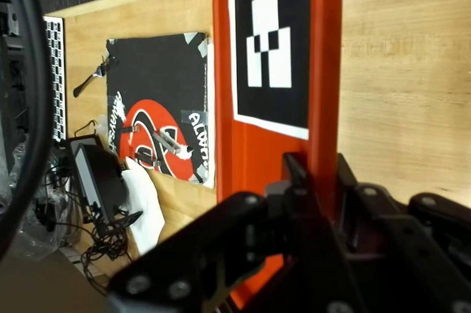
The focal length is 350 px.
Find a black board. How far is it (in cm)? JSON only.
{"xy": [157, 65], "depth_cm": 54.8}
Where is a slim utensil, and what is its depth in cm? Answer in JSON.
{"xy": [88, 81], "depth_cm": 73.0}
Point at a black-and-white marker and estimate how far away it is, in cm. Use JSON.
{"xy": [272, 50], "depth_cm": 18.4}
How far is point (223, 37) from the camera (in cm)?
23.7
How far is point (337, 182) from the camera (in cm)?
14.4
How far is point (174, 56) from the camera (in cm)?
51.8
